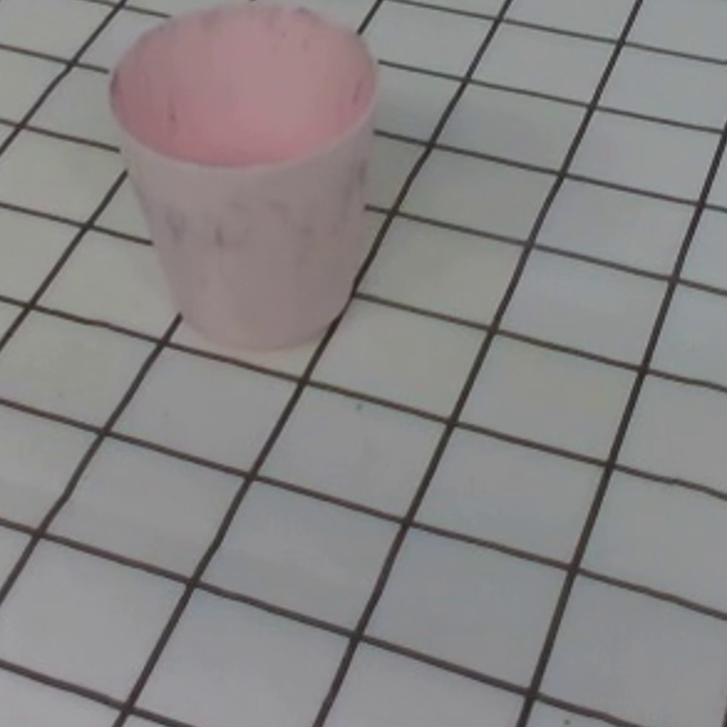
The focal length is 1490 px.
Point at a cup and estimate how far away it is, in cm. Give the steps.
Pixel: (244, 102)
Endpoints: (244, 6), (244, 348)
Span in the image = 348 - 6 = 342 px
Real span ~ 10.7 cm
Depth = focal length * real span / span in the image = 1490 * 10.7 / 342 = 46.6 cm
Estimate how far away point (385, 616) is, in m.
0.420
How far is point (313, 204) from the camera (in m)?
0.433
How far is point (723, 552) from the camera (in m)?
0.431
